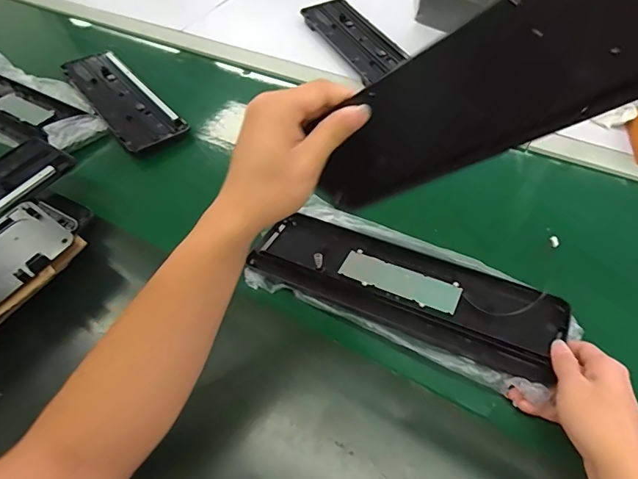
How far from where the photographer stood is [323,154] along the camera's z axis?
1.078 ft

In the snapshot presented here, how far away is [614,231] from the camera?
0.516 meters

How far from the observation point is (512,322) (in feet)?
1.468

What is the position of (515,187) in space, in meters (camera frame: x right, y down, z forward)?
(0.267, -0.070, 0.560)

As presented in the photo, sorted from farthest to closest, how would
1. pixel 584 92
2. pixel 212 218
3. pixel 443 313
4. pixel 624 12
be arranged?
pixel 443 313, pixel 212 218, pixel 584 92, pixel 624 12

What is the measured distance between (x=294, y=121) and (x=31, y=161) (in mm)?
486

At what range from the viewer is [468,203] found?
1.869 feet

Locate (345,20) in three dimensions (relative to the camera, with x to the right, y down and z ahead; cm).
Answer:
(5.5, -44.2, 86.1)

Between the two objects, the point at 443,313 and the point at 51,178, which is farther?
the point at 51,178

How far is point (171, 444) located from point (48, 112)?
2.191 feet

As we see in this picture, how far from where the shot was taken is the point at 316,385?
448mm

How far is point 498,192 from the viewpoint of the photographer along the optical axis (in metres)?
0.564

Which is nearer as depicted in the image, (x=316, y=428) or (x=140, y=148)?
(x=316, y=428)

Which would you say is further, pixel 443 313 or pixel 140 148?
pixel 140 148

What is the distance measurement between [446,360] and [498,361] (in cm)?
5.1

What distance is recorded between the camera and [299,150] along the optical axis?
0.317 meters

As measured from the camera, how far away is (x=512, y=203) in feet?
1.819

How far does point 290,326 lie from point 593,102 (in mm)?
358

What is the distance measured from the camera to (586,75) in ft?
0.826

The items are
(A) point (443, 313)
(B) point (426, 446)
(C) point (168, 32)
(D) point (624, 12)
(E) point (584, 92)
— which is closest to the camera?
(D) point (624, 12)

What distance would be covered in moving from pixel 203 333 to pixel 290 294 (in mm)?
171

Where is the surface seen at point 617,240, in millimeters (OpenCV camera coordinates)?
(374, 1, 509)

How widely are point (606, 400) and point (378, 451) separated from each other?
20.0 centimetres
